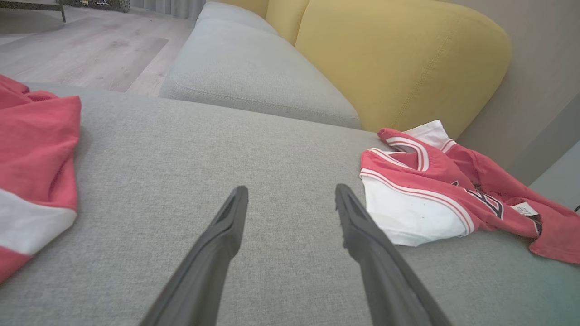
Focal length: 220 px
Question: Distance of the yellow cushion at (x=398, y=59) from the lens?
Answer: About 61.3 centimeters.

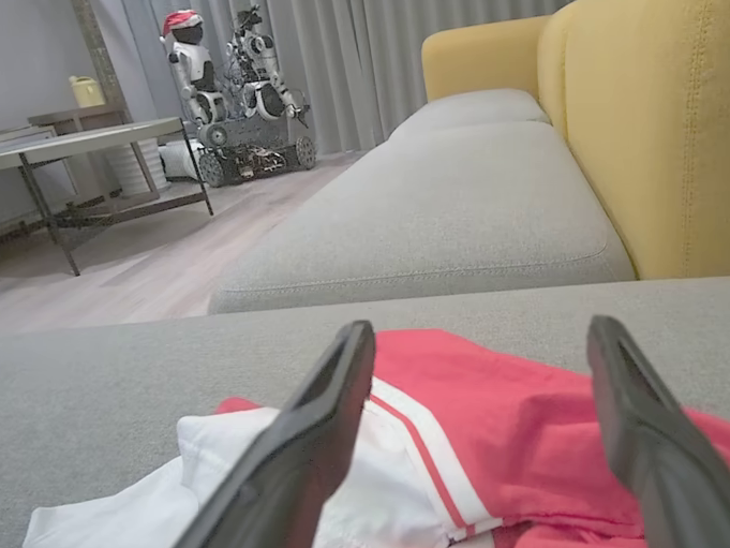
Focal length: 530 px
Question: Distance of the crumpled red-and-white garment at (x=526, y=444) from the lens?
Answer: About 20.0 centimeters.

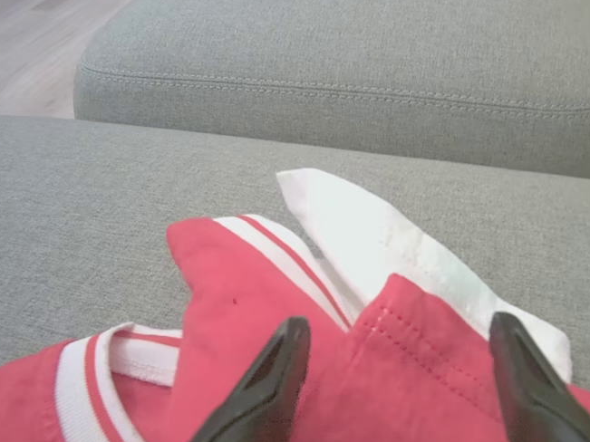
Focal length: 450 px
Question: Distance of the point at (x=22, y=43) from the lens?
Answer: About 153.5 centimeters.

